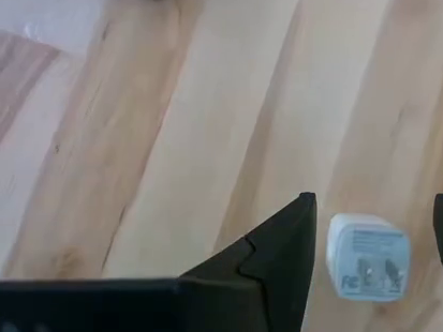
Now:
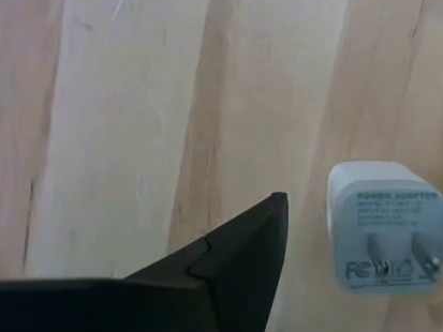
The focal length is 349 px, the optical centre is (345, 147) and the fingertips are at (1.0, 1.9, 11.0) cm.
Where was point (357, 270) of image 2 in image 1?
[349, 282]
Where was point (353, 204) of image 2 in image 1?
[351, 237]
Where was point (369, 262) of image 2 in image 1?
[358, 277]
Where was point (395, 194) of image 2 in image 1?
[377, 233]
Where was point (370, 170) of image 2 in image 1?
[361, 218]
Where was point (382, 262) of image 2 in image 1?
[366, 278]
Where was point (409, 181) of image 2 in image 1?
[386, 226]
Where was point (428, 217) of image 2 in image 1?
[397, 250]
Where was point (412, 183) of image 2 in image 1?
[388, 228]
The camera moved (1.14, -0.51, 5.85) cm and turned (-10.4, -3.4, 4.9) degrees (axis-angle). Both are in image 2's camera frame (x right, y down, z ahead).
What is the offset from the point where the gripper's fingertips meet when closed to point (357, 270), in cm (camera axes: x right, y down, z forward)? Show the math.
Same point in image 1: (349, 282)
Lens distortion: small
With the camera's turn undone = (349, 282) rotated by (10.4, 3.4, -4.9) degrees = (377, 212)
Disparity in y = 212 - 270 = -58 px
Pixels from centre = 212 - 147 = 65 px
Depth = (focal length * move down - pixels from centre * move ahead) / disparity = (349 * (-0.51) - 65 * 5.85) / (-58) = (-177.99 - 380.25) / (-58) = -558.24 / (-58) = 9.6 cm
Right of the camera = (x - centre x) * depth / focal length = (357 - 345) * 9.6 / 349 = 0.3 cm
Down from the camera = (y - centre y) * depth / focal length = (270 - 147) * 9.6 / 349 = 3.4 cm
Offset = (right, down, depth) - fingertips = (0.3, 3.4, 9.6) - (1.0, 1.9, 11.0) = (-0.7, 1.5, -1.4) cm
Would closing now pinch that exact spot? yes
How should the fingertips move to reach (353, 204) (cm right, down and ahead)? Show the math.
Same point in image 1: (351, 237)
Lens distortion: small
With the camera's turn undone = (351, 237) rotated by (10.4, 3.4, -4.9) degrees = (376, 170)
Disparity in y = 170 - 204 = -34 px
Pixels from centre = 170 - 147 = 23 px
Depth = (focal length * move down - pixels from centre * move ahead) / disparity = (349 * (-0.51) - 23 * 5.85) / (-34) = (-177.99 - 134.55) / (-34) = -312.54 / (-34) = 9.2 cm
Right of the camera = (x - centre x) * depth / focal length = (353 - 345) * 9.2 / 349 = 0.2 cm
Down from the camera = (y - centre y) * depth / focal length = (204 - 147) * 9.2 / 349 = 1.5 cm
Offset = (right, down, depth) - fingertips = (0.2, 1.5, 9.2) - (1.0, 1.9, 11.0) = (-0.8, -0.4, -1.8) cm
Would closing now pinch that exact spot? yes
